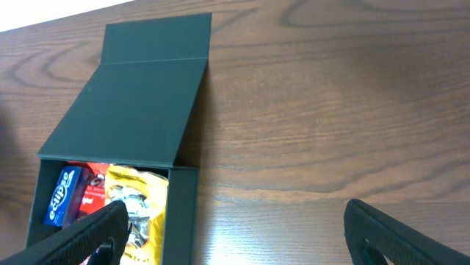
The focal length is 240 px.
- How far laterally do the gripper fingers have to travel to be aligned with the yellow packet at (137, 188)? No need to be exact.
- left: 116 mm
- If you want to line up with the blue packet at (66, 199), is it a left or a right move?
- left
- How big is the sideways gap from the hand to the box at (121, 126), and which way? No need to be exact.
- left: 149 mm
- Would the blue packet at (66, 199) remain out ahead of the end effector after it moves 120 mm forward? Return a boolean.
- true
- How much approach distance remains between the fingertips and the box at (121, 126)? No need to be exact.
- 217 mm
